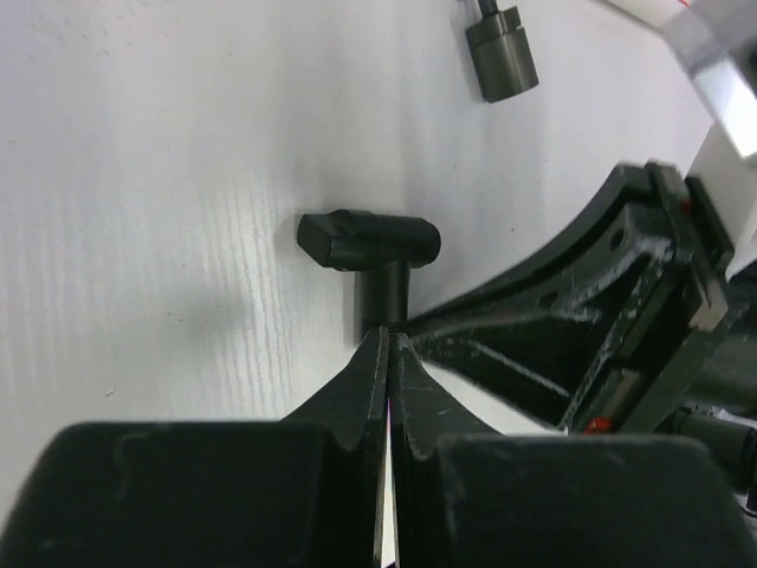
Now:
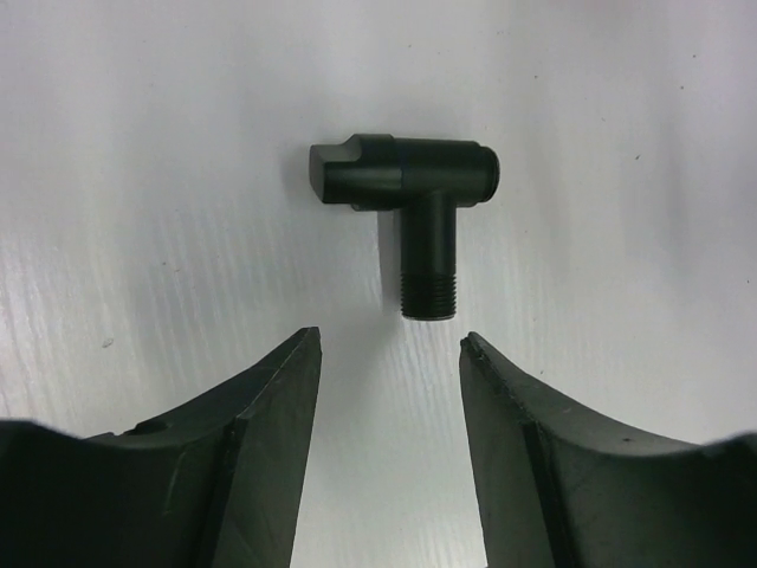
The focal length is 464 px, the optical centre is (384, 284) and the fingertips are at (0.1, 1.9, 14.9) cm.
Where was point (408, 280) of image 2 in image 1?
[367, 324]
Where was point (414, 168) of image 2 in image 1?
[387, 241]
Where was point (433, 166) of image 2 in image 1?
[399, 239]
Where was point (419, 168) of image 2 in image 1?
[390, 241]
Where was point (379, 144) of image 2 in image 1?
[363, 221]
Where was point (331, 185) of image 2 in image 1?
[332, 254]
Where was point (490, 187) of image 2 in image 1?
[433, 254]
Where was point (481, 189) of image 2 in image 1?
[428, 255]
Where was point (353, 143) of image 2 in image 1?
[342, 218]
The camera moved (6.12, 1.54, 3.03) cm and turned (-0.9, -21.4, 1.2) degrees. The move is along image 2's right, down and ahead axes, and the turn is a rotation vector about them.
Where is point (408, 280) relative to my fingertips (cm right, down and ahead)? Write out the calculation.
Match in image 1: (367, 324)
Lens distortion: small
With the camera's turn undone = (367, 324) rotated by (0.9, 21.4, -1.2) degrees = (547, 317)
Disparity in x = 547 - 408 = 139 px
Pixels from centre = 547 - 384 = 163 px
Depth = (focal length * move right - pixels from centre * move ahead) / disparity = (464 * 6.12 - 163 * 3.03) / 139 = (2839.68 - 493.89) / 139 = 2345.79 / 139 = 16.9 cm
Right of the camera = (x - centre x) * depth / focal length = (408 - 384) * 16.9 / 464 = 0.9 cm
Down from the camera = (y - centre y) * depth / focal length = (280 - 284) * 16.9 / 464 = -0.1 cm
From the fingertips = (right, down, depth) - fingertips = (0.9, -0.1, 16.9) - (0.1, 1.9, 14.9) = (0.8, -2.0, 2.0) cm
Is that point where the fingertips would close? no
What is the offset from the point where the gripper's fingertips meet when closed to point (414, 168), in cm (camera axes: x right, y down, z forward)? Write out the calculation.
Match in image 1: (387, 241)
Lens distortion: small
With the camera's turn undone = (387, 241) rotated by (0.9, 21.4, -1.2) degrees = (568, 228)
Disparity in x = 568 - 414 = 154 px
Pixels from centre = 568 - 384 = 184 px
Depth = (focal length * move right - pixels from centre * move ahead) / disparity = (464 * 6.12 - 184 * 3.03) / 154 = (2839.68 - 557.52) / 154 = 2282.16 / 154 = 14.8 cm
Right of the camera = (x - centre x) * depth / focal length = (414 - 384) * 14.8 / 464 = 1.0 cm
Down from the camera = (y - centre y) * depth / focal length = (168 - 284) * 14.8 / 464 = -3.7 cm
From the fingertips = (right, down, depth) - fingertips = (1.0, -3.7, 14.8) - (0.1, 1.9, 14.9) = (0.9, -5.6, -0.1) cm
Is that point where the fingertips would close? no
